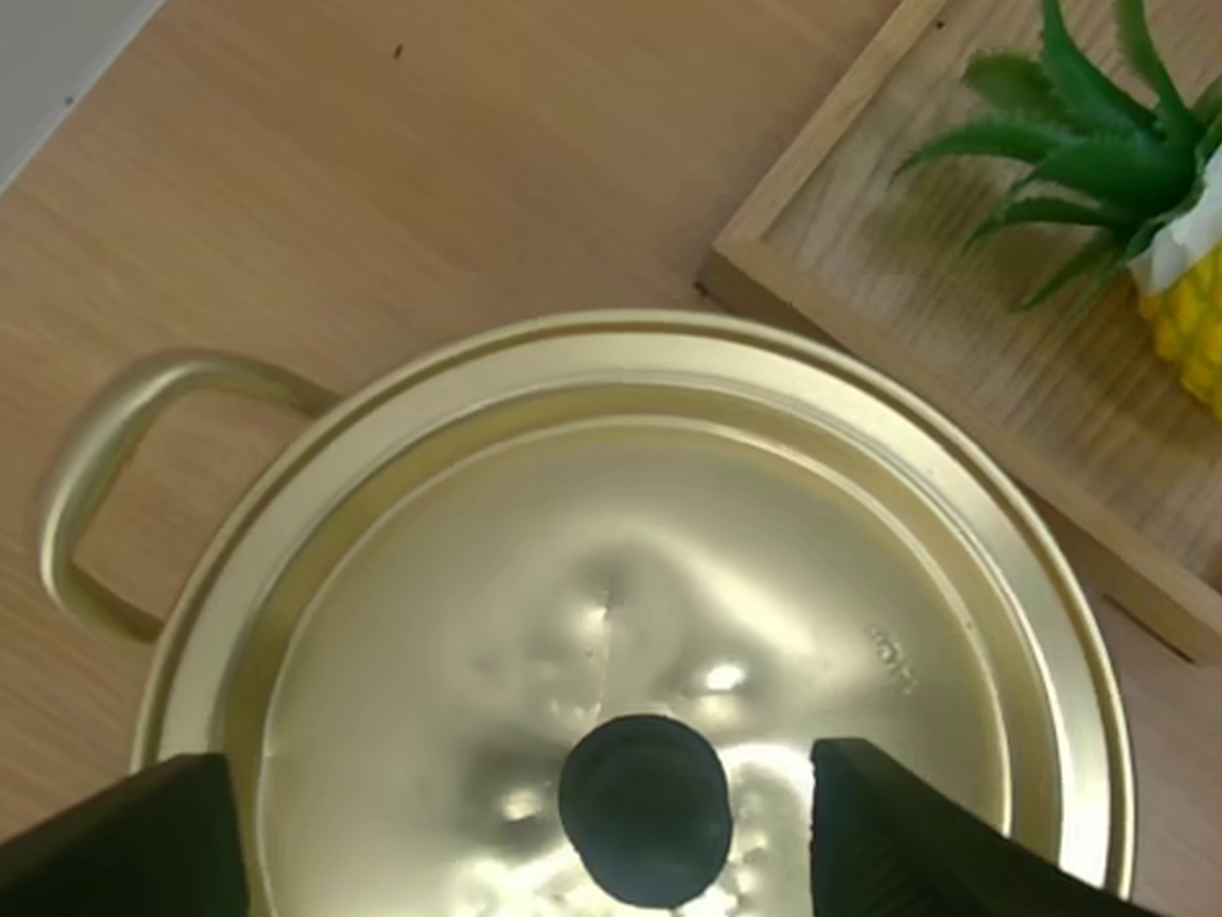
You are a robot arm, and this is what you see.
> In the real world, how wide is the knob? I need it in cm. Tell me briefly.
Looks like 2.4 centimeters.
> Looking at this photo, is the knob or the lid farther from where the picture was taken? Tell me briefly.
The lid is the farther one.
